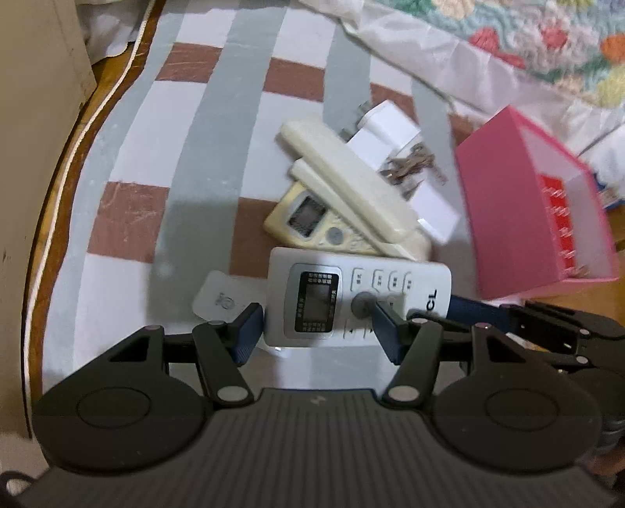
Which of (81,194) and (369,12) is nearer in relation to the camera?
(81,194)

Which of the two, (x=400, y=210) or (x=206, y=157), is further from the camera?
(x=206, y=157)

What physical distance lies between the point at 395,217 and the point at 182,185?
0.600 ft

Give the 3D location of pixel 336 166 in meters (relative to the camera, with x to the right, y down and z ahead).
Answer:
(0.018, -0.061, 0.229)

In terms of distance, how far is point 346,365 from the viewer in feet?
0.752

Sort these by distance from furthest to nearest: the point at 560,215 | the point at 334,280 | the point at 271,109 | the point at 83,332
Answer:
the point at 560,215 → the point at 271,109 → the point at 83,332 → the point at 334,280

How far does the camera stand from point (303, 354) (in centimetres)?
22.2

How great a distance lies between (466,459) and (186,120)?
1.030ft

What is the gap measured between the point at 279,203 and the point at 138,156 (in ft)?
0.479

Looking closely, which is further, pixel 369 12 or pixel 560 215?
pixel 560 215

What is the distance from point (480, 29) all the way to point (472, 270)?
329 mm

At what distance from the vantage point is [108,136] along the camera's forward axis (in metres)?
0.226

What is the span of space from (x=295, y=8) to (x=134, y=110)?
0.780 feet

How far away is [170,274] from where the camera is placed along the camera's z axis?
8.29 inches

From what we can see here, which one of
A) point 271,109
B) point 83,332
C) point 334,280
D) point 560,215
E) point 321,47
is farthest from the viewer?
point 560,215

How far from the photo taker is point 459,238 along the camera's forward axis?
0.308 meters

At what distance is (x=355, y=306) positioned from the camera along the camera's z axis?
0.507 ft

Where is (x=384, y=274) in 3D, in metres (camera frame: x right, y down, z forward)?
(0.040, 0.019, 0.162)

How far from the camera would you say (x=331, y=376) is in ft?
0.731

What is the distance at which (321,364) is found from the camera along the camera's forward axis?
0.224 metres

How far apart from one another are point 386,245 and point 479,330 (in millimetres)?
153

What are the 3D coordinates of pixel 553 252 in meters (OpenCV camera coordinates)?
(0.216, 0.010, 0.199)

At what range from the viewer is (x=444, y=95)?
38.3cm
